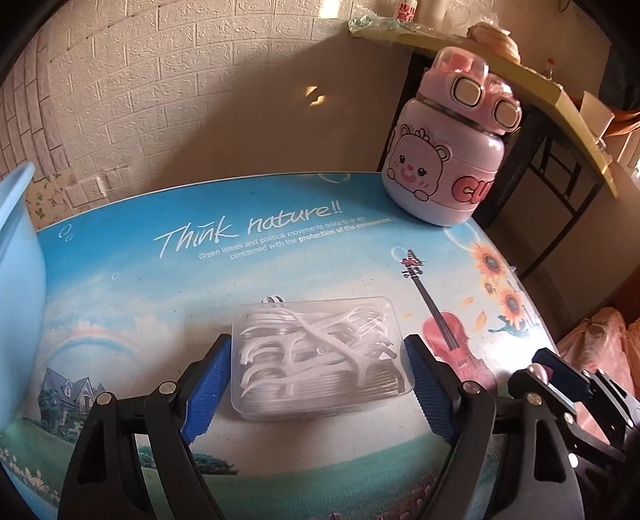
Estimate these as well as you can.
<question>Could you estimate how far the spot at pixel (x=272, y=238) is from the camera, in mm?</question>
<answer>About 173 millimetres.</answer>
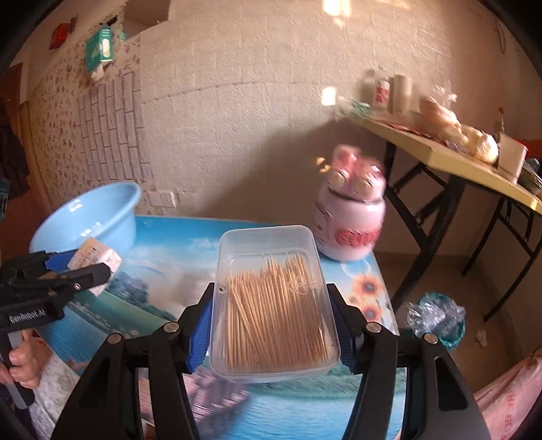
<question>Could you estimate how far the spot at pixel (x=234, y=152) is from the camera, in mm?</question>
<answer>About 812 millimetres.</answer>
